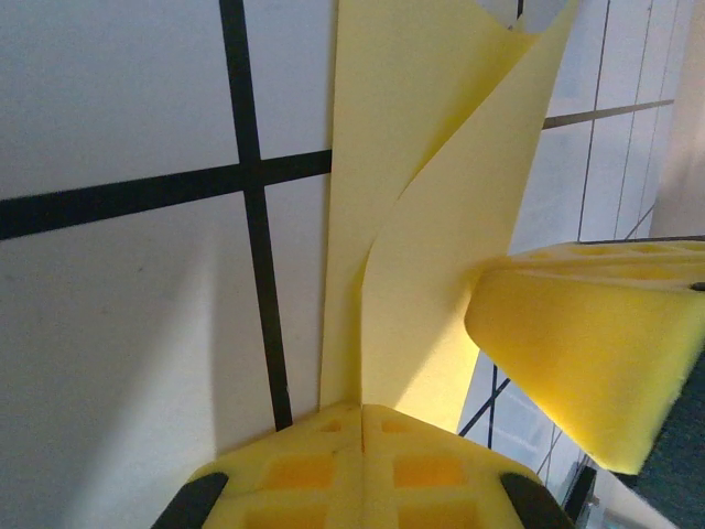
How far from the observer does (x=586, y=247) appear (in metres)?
0.107

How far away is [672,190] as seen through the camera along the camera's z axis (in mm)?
476

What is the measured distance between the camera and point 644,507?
0.609 meters

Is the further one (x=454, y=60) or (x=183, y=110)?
(x=454, y=60)

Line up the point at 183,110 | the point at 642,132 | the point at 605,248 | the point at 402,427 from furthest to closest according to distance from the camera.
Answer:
the point at 642,132 → the point at 605,248 → the point at 402,427 → the point at 183,110

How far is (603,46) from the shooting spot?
0.642ft

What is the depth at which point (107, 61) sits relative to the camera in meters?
0.049

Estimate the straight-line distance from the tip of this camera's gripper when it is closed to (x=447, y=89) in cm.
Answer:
7.7

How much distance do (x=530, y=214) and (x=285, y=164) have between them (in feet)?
0.398

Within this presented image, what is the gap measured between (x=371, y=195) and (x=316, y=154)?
1.6 cm

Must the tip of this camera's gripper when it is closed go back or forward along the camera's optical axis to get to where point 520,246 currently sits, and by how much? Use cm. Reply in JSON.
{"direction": "forward", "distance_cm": 6.8}

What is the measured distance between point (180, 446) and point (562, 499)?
386 millimetres

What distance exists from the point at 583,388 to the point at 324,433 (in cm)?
4.6

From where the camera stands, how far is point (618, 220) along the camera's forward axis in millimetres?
305

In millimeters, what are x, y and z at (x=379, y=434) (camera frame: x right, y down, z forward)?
(5, 29, 76)

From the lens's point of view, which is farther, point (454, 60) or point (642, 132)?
point (642, 132)

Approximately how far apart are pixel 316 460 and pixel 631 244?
0.093m

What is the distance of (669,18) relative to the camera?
1.003ft

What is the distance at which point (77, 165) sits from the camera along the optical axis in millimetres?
48

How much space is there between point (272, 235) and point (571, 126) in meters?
0.162

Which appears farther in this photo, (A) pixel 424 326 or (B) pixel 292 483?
(A) pixel 424 326

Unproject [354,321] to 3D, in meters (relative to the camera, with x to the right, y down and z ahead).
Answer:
(0.001, 0.011, 0.090)

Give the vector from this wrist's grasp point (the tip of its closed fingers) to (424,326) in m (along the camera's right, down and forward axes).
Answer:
(0.017, -0.020, 0.013)

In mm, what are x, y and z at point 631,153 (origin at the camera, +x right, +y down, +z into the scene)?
(194, -78, 297)

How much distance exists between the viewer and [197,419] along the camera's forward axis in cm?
6.7

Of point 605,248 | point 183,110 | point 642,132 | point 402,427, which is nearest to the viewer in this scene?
point 183,110

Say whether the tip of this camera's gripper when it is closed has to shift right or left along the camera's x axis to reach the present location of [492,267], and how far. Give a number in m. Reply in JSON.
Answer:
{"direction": "right", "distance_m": 0.029}
